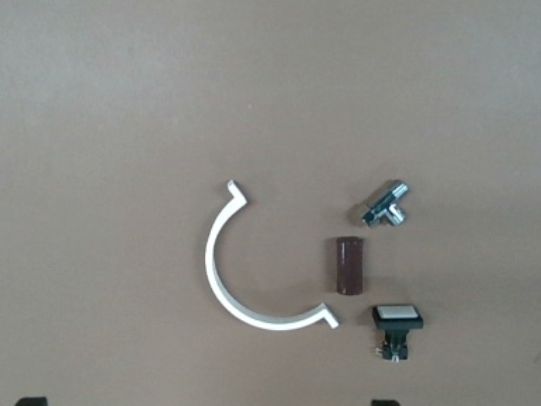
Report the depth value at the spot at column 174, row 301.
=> It's 24.5 inches away.
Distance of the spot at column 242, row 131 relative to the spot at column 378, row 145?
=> Straight line: 5.9 inches.
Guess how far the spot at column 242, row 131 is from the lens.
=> The depth is 23.5 inches.
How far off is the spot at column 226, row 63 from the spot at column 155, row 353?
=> Approximately 13.4 inches.
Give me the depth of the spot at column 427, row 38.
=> Estimated at 23.1 inches.
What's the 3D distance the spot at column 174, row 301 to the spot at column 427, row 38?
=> I get 15.7 inches.
